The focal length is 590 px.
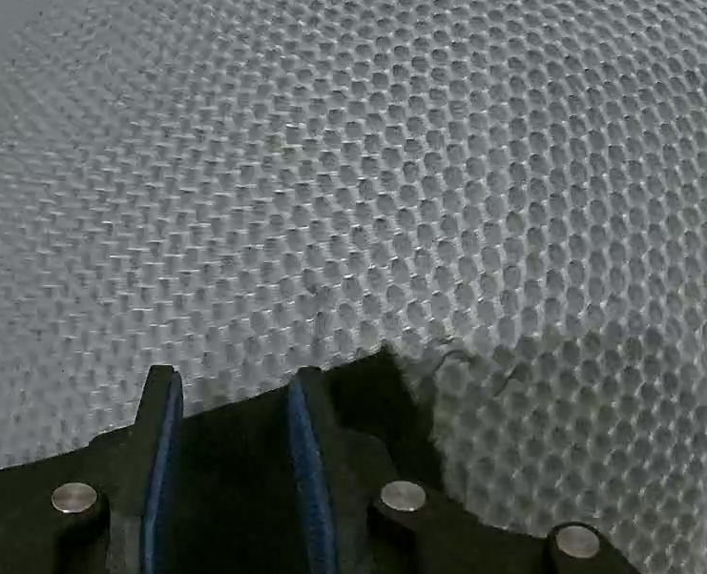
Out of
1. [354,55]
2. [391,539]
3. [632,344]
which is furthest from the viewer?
[354,55]

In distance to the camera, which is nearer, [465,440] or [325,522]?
[325,522]

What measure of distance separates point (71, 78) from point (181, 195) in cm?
5.8

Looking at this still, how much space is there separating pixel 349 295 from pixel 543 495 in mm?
55

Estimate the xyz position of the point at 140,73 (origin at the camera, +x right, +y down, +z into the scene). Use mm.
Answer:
(-55, -57, 141)

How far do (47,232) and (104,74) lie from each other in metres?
0.048

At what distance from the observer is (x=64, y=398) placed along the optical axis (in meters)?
0.120

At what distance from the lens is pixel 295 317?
118 mm

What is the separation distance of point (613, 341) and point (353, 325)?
52 mm

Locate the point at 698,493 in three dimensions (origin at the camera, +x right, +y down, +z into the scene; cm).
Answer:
(7.0, 4.1, 9.6)

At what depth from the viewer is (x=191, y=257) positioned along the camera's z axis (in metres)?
0.125

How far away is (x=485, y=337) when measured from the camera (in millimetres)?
111

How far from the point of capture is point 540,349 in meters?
0.109

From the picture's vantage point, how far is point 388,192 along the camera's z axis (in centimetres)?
12.1

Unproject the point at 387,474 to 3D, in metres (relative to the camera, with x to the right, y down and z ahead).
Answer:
(0.006, 0.029, 0.089)

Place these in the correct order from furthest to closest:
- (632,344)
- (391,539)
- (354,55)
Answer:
(354,55) → (632,344) → (391,539)

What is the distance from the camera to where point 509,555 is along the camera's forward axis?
7.6cm

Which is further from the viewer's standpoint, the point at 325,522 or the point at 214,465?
the point at 214,465

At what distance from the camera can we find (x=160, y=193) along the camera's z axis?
5.12 inches

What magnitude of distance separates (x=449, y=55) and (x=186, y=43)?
0.069m

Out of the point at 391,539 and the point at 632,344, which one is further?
the point at 632,344

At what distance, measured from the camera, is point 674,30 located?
120 millimetres

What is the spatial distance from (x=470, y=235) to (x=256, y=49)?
0.234 feet
